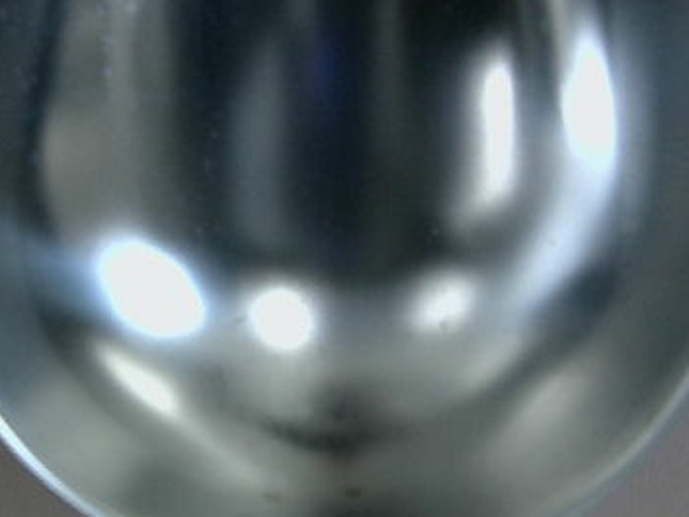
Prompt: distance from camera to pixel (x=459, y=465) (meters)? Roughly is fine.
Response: 0.13 m

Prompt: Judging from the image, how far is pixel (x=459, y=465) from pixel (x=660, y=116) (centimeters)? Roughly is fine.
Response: 6 cm

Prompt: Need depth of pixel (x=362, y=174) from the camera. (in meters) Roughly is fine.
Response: 0.14 m

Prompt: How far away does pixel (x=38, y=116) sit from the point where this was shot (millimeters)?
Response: 131 mm

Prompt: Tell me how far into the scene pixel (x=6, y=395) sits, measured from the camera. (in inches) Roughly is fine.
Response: 5 in

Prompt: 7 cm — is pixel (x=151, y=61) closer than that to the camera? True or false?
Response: false

